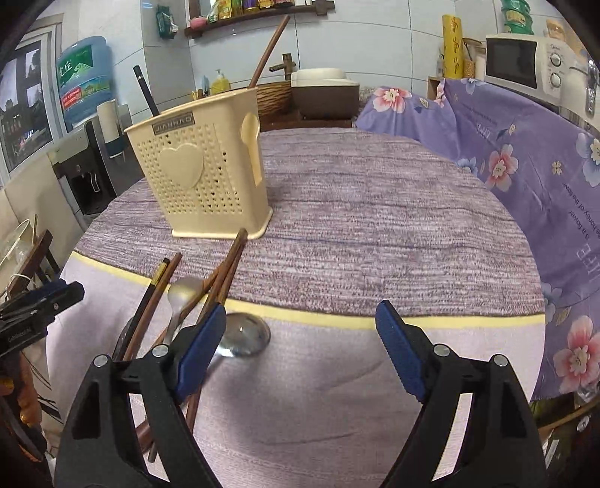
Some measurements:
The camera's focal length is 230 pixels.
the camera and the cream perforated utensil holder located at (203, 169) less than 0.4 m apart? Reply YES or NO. YES
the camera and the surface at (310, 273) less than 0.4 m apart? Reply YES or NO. YES
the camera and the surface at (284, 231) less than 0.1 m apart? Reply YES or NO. NO
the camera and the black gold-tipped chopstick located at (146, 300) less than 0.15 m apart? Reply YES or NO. NO
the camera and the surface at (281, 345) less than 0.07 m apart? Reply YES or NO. NO
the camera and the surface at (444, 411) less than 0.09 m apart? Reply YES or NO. YES
